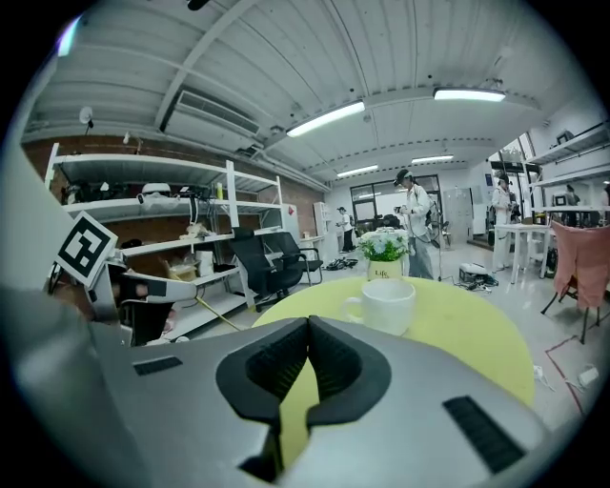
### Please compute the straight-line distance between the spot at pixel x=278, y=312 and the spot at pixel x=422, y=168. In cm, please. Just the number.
670

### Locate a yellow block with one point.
No yellow block in view.

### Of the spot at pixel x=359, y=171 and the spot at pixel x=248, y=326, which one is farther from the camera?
spot at pixel x=359, y=171

